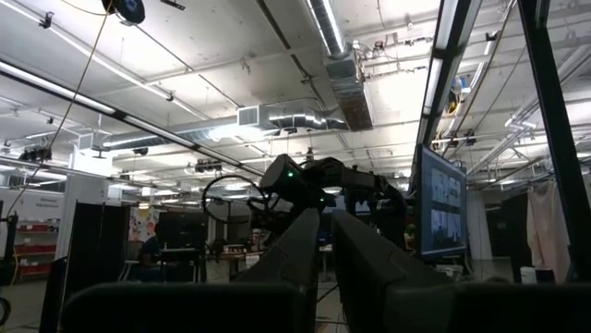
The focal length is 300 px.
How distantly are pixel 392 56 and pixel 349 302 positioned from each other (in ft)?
9.520

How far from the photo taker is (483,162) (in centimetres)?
429.7

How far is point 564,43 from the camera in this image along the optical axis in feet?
8.237

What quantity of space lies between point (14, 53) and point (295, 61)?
98.37 inches

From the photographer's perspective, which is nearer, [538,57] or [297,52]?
[538,57]

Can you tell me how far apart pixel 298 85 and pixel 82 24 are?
1.957m

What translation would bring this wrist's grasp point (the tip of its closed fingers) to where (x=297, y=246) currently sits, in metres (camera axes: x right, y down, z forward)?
(-0.010, 0.000, -0.035)

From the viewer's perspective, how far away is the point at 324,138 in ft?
14.448

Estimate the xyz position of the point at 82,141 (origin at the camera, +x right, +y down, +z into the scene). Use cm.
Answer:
(-290.0, -36.4, 398.7)

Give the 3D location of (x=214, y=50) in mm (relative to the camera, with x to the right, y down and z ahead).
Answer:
(-762, -1082, 2722)

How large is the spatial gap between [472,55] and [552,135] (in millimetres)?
2492

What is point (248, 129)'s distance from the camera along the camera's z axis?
343.3 centimetres

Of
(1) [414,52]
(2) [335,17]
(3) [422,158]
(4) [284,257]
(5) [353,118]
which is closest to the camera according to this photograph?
(4) [284,257]

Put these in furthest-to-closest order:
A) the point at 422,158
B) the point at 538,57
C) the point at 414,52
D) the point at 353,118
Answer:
the point at 353,118 > the point at 414,52 > the point at 422,158 > the point at 538,57

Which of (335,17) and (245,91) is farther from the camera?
(245,91)

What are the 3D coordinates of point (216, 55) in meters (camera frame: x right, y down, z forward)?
(-0.759, -1.060, 2.775)

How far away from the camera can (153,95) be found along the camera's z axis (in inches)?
131.52

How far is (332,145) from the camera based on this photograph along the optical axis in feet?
15.053

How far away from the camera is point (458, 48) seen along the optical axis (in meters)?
1.770

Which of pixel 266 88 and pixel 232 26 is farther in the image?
pixel 266 88

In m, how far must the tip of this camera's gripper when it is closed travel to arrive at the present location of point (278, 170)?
0.418

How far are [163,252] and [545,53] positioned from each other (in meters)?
4.411

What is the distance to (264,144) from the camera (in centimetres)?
457.9

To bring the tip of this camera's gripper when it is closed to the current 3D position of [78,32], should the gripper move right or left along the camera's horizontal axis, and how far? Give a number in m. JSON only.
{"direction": "left", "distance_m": 1.813}

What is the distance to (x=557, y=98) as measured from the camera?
0.652 meters

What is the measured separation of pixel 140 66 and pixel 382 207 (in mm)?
2977

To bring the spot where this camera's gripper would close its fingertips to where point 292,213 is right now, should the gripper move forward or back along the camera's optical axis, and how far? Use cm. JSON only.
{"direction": "forward", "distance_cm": 42.7}
